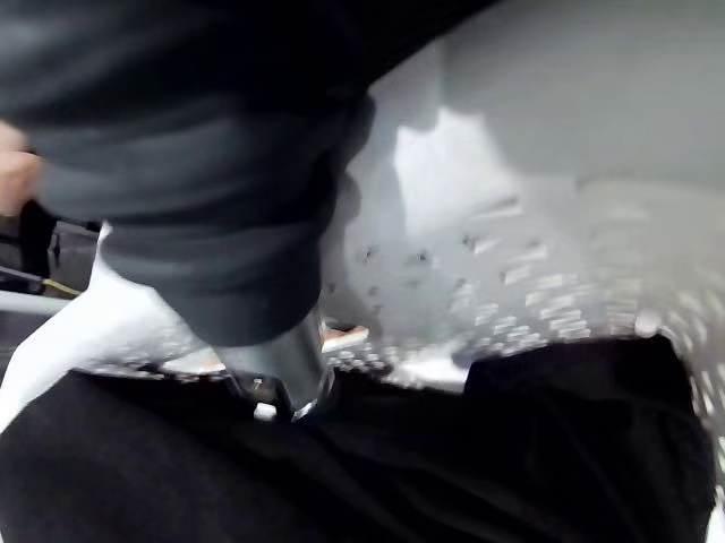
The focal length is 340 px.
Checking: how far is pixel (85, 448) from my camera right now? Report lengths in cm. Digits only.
12.7

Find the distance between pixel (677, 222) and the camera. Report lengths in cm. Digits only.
10.9

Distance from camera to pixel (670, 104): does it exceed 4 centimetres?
Yes

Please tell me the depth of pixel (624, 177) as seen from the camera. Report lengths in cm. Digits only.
9.7

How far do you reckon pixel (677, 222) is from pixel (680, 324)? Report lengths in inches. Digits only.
3.1

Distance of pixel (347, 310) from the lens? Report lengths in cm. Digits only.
11.9

